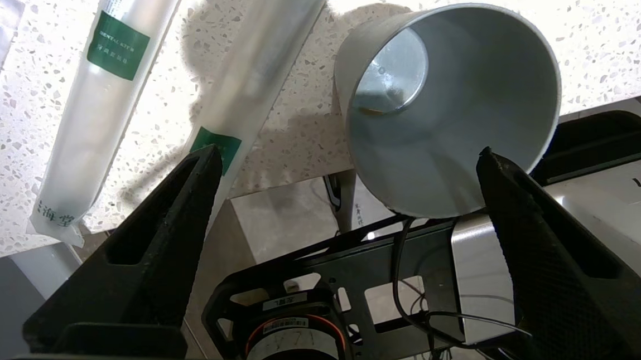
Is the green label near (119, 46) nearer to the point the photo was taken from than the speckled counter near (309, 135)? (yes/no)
yes
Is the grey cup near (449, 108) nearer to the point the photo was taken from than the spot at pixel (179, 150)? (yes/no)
yes
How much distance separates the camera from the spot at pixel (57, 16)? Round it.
20 centimeters
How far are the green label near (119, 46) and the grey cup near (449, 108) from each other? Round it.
19 centimeters
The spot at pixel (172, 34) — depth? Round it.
21 centimeters
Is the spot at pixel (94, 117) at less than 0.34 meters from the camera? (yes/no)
yes
